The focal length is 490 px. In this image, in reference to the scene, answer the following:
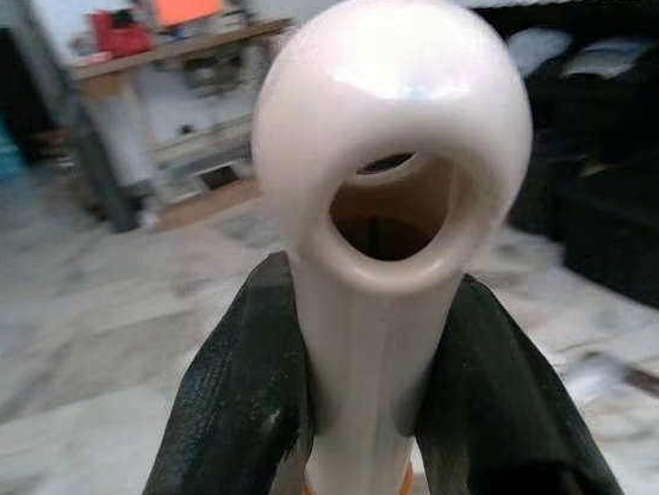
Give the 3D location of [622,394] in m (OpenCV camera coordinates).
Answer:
(0.555, 0.277, 0.935)

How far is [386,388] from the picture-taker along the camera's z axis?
0.230 ft

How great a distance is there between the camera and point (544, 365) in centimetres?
7.1

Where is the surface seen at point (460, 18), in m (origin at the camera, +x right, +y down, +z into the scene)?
(0.019, -0.033, 0.069)

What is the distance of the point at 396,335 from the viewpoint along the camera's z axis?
0.06 meters

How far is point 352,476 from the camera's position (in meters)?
0.09

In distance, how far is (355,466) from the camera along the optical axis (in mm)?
86

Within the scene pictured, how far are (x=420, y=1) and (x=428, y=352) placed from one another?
0.05m

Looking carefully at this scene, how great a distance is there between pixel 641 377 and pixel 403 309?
1.10 meters

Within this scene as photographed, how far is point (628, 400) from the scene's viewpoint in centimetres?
92.6

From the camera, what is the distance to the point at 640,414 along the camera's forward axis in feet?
2.97

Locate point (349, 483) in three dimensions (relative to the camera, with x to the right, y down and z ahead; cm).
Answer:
(0.4, 4.3, 9.0)

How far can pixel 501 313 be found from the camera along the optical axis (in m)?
0.08

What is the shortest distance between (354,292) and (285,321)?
0.01 metres

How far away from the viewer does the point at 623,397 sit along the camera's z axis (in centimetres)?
93.1

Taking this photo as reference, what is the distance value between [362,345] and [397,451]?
34 mm
